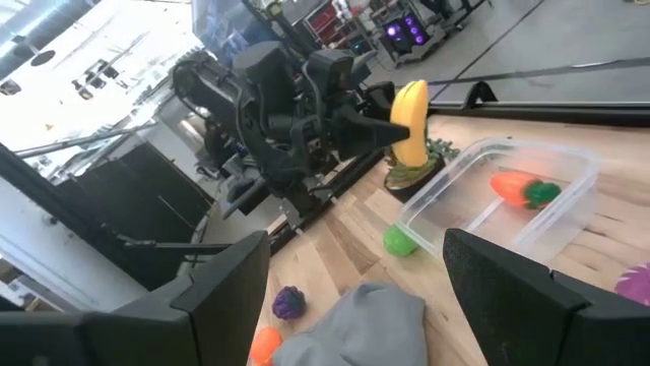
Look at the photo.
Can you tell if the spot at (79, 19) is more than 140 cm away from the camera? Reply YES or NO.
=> YES
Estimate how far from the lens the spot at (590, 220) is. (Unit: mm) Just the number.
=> 325
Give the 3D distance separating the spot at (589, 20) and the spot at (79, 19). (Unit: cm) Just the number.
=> 438.2
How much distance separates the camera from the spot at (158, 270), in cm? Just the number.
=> 71.0
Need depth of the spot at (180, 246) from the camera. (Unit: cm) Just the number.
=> 71.6
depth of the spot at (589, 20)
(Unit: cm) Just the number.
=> 250.4
